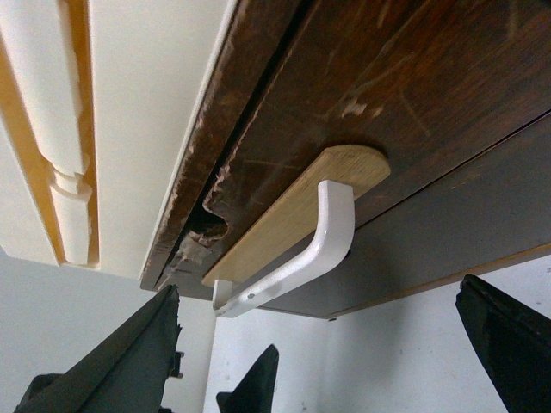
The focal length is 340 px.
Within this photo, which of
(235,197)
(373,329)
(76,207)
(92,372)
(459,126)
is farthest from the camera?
(373,329)

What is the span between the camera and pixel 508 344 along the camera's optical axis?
0.263 feet

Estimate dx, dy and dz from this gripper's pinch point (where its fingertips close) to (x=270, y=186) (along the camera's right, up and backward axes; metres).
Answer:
(-0.010, 0.032, -0.033)

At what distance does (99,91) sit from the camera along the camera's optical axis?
108 mm

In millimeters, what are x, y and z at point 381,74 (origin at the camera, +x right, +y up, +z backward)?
(27, 34, -86)

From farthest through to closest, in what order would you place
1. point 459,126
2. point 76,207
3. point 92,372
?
point 76,207 → point 459,126 → point 92,372

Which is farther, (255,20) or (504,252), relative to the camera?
(504,252)

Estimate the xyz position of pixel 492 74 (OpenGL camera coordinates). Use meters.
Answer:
(0.053, 0.033, -0.083)

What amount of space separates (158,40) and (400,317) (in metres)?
0.265

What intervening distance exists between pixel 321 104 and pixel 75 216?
0.530 ft

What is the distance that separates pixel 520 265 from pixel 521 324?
0.156m

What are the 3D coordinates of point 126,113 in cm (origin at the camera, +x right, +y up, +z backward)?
(-5.0, 3.3, -11.4)

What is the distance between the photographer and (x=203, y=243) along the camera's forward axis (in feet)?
0.650

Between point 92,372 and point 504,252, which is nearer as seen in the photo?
point 92,372

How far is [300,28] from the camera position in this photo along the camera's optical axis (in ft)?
0.256

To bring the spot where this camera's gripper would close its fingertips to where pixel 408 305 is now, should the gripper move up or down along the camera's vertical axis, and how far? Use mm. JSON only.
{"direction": "down", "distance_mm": 53}

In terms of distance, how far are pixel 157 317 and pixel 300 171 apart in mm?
68

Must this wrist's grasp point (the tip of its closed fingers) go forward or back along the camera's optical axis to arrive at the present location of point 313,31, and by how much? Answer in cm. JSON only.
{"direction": "back", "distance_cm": 2.2}

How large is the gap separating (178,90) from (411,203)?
0.099m

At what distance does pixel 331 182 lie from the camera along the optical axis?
12.1cm

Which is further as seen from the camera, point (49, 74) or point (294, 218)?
point (294, 218)

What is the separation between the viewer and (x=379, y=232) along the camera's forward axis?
0.557 feet

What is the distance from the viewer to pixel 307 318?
403mm

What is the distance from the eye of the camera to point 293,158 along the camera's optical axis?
11.7 cm

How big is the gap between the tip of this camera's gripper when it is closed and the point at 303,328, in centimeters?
33.0

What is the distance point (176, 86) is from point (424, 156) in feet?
0.265

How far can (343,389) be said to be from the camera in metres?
0.315
